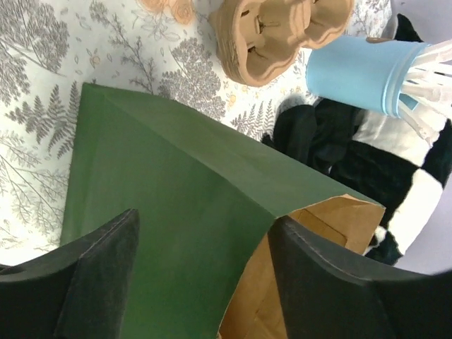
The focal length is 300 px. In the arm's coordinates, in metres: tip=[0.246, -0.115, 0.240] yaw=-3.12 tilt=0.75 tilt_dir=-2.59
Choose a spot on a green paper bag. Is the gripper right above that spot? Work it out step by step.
Green paper bag: pixel (164, 162)
Where the gripper would land: (204, 211)
Error right in the picture: about 0.008 m (measured parallel to the ground, though from here the point appears left of the landing spot)
Error up in the picture: about 0.005 m
Picture right, in the arm's axes = (cos(yaw), sin(yaw)) = (cos(-3.12), sin(-3.12)) = (-1.000, -0.022)
Picture up, in the arm's axes = (-sin(yaw), cos(yaw)) = (0.022, -1.000)
Move = error right * picture right + error up * picture up = 0.008 * (-1.000, -0.022) + 0.005 * (0.022, -1.000) = (-0.008, -0.005) m
Goal = tip + move = (0.246, -0.115) + (-0.008, -0.005) = (0.238, -0.120) m
Length of the move = sqrt((-0.008)^2 + (-0.005)^2) = 0.009 m
Lined up (within 0.02 m)? 0.009 < 0.02, so yes
